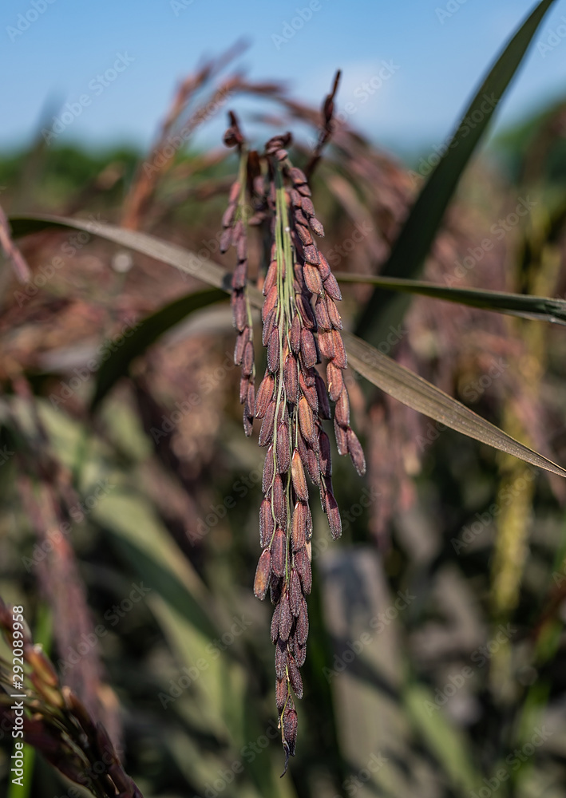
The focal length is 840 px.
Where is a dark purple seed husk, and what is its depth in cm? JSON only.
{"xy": [290, 728], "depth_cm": 16.3}
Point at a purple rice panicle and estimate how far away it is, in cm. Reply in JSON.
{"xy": [291, 411], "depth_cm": 16.9}
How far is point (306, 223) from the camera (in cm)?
18.8
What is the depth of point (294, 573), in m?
0.163
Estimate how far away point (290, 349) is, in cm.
17.1
